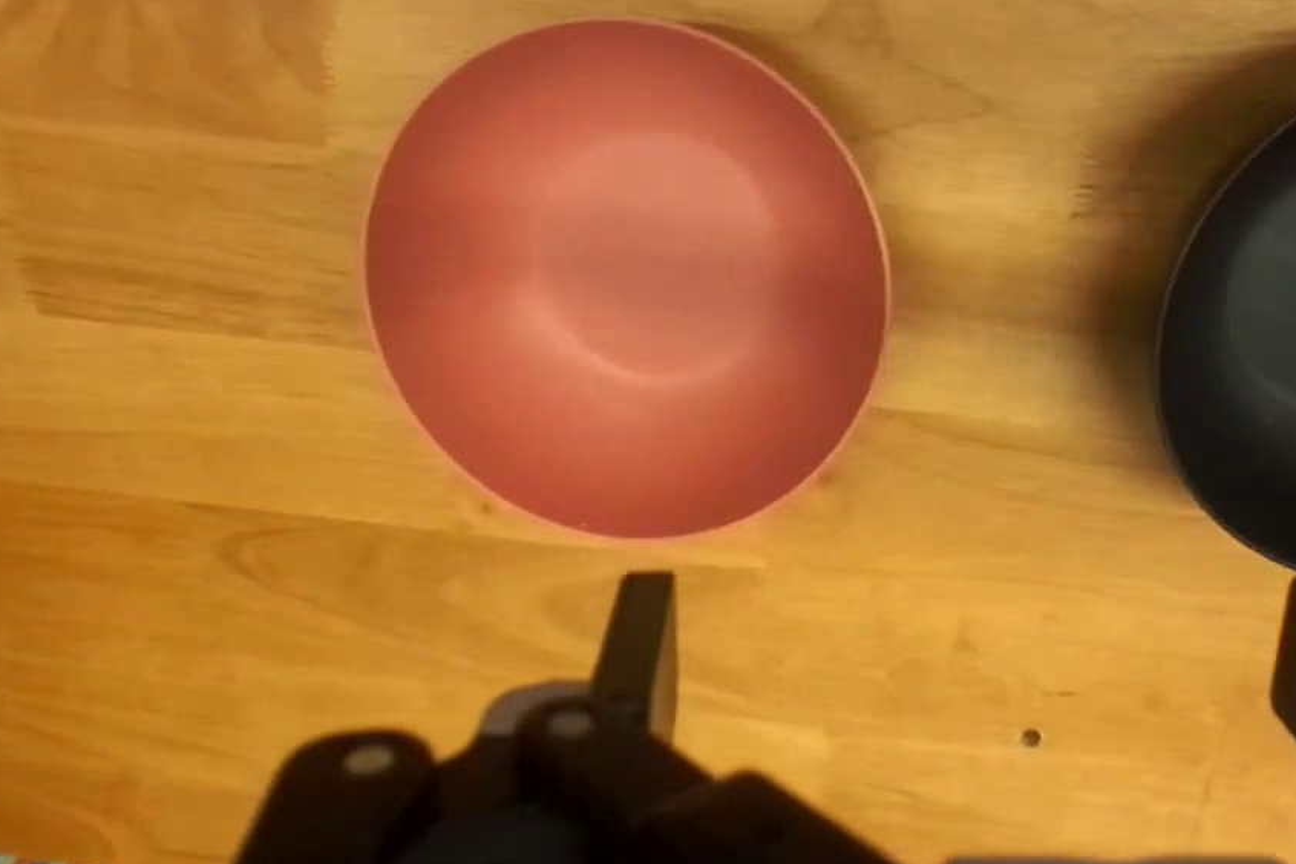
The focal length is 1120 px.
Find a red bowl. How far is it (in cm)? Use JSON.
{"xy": [628, 268], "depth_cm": 42.7}
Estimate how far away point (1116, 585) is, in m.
0.470
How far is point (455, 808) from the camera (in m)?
0.110
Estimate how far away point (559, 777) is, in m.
0.107
